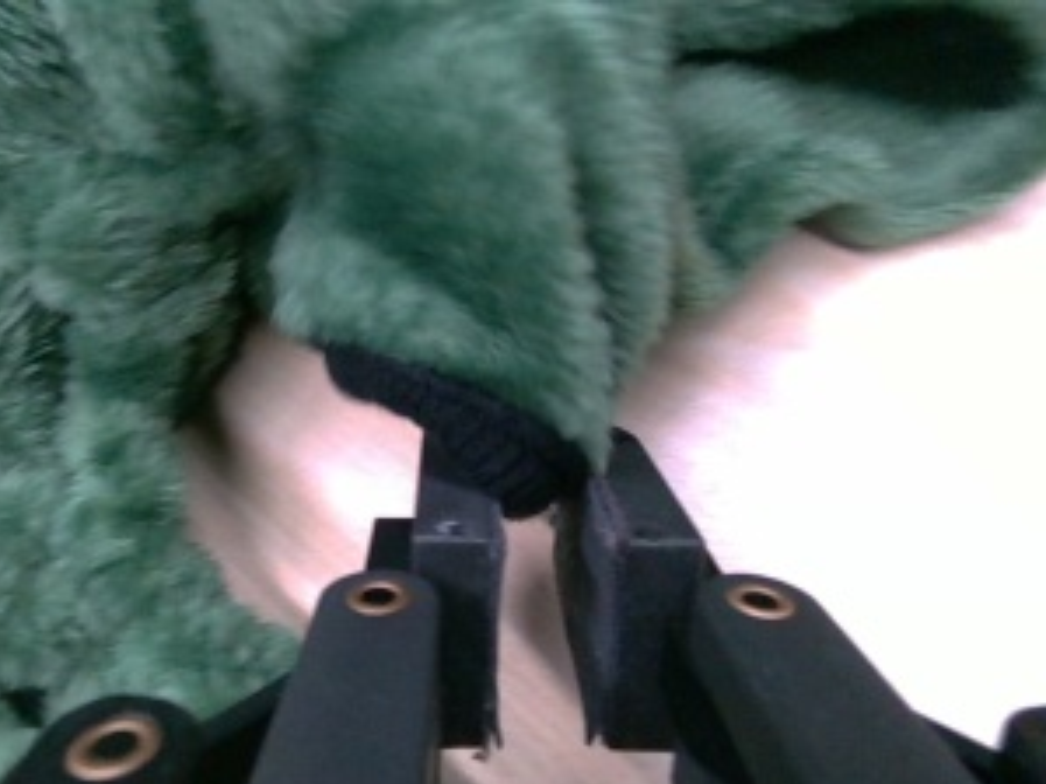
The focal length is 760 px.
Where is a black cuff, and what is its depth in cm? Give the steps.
Pixel: (512, 456)
Endpoints: (352, 348), (564, 496)
Size in the image = √((564 - 352)² + (496 - 348)²) = 259 px
Physical size ≈ 3.0 cm
Distance = focal length · physical size / size in the image = 760 · 3.0 / 259 = 8.8 cm
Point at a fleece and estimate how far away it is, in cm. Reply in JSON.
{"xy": [456, 183], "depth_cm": 7.9}
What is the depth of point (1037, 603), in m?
0.11
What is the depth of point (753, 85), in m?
0.12
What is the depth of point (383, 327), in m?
0.09
